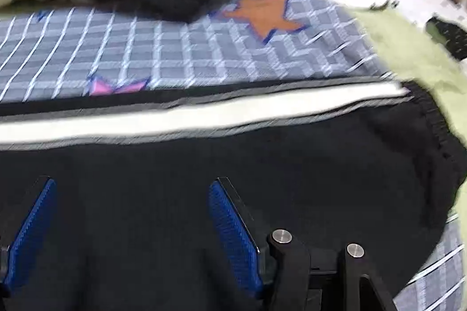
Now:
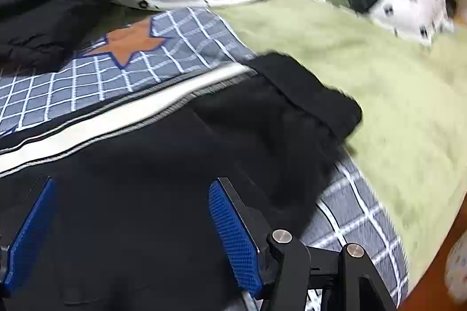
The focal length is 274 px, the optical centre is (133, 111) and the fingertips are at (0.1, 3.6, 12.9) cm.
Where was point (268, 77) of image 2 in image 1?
[423, 106]
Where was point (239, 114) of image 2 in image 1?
[401, 135]
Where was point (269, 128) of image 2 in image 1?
[419, 158]
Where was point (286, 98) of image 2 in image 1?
[432, 132]
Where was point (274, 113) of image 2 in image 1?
[424, 144]
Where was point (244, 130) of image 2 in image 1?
[402, 155]
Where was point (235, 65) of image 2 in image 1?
[393, 83]
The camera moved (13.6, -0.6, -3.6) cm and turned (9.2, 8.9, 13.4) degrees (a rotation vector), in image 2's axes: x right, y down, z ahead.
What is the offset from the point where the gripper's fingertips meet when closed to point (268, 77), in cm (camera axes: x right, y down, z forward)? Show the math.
Match in image 1: (423, 106)
Lens distortion: too large to triangulate
Depth ≈ 24.6 cm
Right of the camera ≈ 13.4 cm
Down from the camera ≈ -3.4 cm
From the fingertips = (right, down, depth) − fingertips = (13.4, -3.4, 24.6) − (0.1, 3.6, 12.9) = (13.3, -7.0, 11.7) cm
Is that point where the fingertips would close? no
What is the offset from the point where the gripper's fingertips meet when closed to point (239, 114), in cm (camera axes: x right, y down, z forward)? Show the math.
Match in image 1: (401, 135)
Lens distortion: too large to triangulate
Depth ≈ 24.0 cm
Right of the camera ≈ 9.9 cm
Down from the camera ≈ 0.3 cm
From the fingertips = (right, down, depth) − fingertips = (9.9, 0.3, 24.0) − (0.1, 3.6, 12.9) = (9.8, -3.3, 11.1) cm
Is that point where the fingertips would close? no
